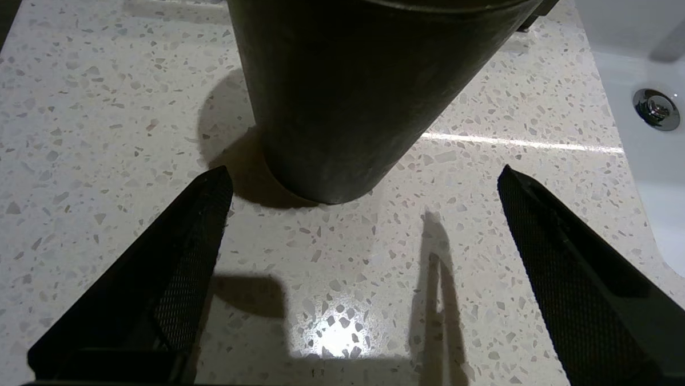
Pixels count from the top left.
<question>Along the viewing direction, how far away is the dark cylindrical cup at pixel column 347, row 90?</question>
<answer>Approximately 8.1 centimetres.</answer>
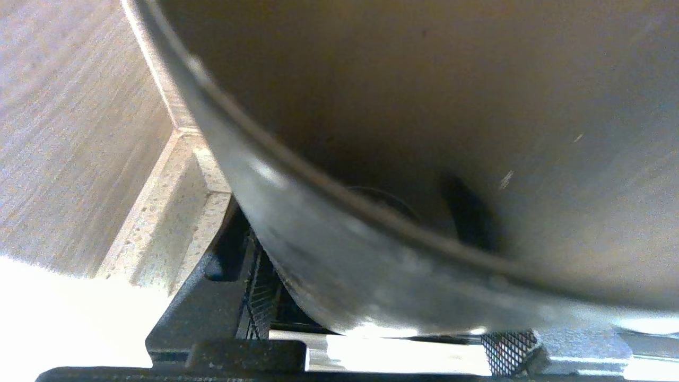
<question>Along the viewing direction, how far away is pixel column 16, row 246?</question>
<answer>Approximately 11.1 centimetres.</answer>
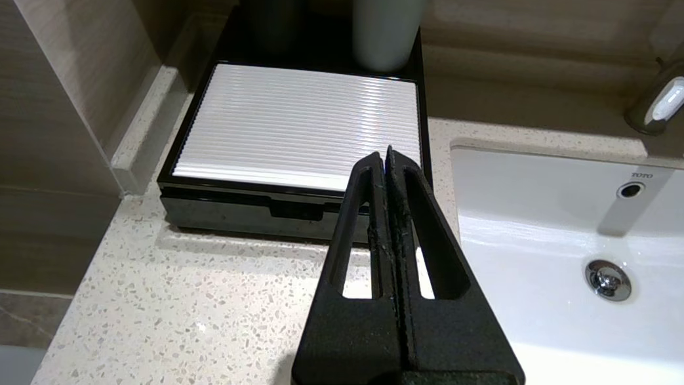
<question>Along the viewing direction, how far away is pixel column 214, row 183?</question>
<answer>Approximately 32.5 centimetres.</answer>
